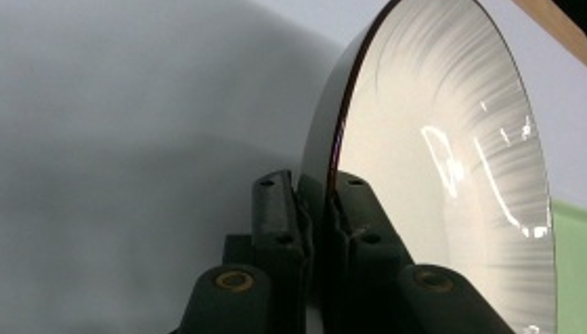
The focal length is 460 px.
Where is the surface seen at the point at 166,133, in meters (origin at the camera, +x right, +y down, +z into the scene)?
(-0.048, -0.013, 0.171)

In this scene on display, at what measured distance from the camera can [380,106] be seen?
18.1 centimetres

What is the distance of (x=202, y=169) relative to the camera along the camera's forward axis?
179 mm

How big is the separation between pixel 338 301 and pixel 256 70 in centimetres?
15.1

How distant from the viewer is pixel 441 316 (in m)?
0.06

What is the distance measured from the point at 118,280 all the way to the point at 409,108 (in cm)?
13.1

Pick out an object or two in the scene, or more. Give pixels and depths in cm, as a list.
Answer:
- bowl (437, 141): 20.6 cm

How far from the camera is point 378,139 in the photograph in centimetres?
18.6

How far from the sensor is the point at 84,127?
151 mm

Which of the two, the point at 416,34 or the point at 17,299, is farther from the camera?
the point at 416,34

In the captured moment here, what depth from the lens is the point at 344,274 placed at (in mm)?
77

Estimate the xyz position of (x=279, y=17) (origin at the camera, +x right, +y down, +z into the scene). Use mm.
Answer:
(-7, -73, 230)

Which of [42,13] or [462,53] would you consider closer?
[42,13]

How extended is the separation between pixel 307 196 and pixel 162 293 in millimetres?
82

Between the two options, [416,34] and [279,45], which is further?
[279,45]

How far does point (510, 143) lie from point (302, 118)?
0.315 feet

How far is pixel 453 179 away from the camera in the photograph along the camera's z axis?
21.2 cm

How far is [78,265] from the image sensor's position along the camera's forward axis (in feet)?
0.46
